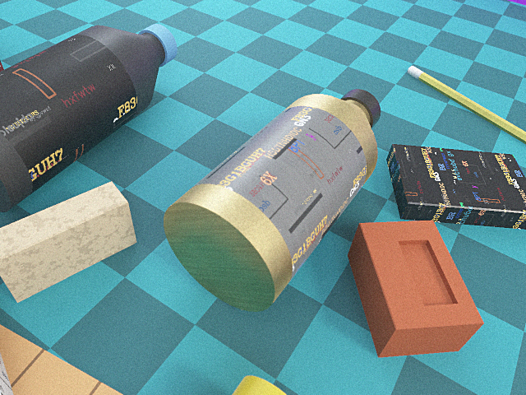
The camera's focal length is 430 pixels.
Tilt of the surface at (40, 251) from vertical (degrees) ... 0°
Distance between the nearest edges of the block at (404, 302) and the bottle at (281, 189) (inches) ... 0.4 inches
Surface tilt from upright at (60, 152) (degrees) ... 3°
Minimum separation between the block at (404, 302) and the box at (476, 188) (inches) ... 1.0 inches
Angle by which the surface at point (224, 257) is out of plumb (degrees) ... 0°
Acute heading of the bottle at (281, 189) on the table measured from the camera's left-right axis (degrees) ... 56°
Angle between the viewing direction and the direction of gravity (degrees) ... 44°
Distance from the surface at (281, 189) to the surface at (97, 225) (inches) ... 3.9 inches
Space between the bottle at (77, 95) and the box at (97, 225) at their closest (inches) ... 1.1 inches
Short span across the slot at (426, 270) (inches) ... 0.7 inches
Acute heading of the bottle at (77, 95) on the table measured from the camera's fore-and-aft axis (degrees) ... 24°
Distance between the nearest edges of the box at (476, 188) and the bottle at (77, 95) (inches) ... 6.9 inches
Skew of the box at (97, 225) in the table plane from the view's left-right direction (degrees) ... 39°
